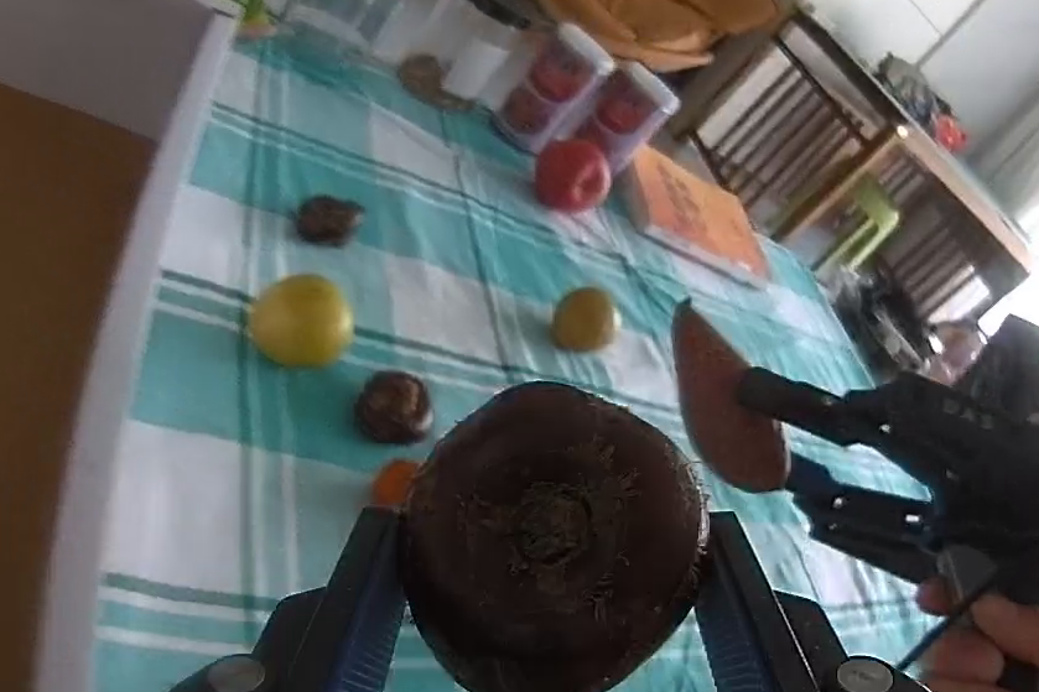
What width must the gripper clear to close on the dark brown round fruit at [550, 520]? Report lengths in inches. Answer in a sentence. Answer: A grasp on the dark brown round fruit at [550, 520] requires a jaw opening of about 1.9 in.
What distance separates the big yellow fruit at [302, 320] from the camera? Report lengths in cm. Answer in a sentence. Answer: The big yellow fruit at [302, 320] lies at roughly 37.4 cm from the camera.
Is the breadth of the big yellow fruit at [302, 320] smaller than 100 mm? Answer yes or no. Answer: yes
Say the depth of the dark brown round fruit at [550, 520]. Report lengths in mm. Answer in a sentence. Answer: In this image, the depth of the dark brown round fruit at [550, 520] is roughly 106 mm.
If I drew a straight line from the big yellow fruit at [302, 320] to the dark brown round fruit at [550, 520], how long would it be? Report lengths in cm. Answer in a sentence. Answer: A string stretched from the big yellow fruit at [302, 320] to the dark brown round fruit at [550, 520] would measure 29.6 cm.
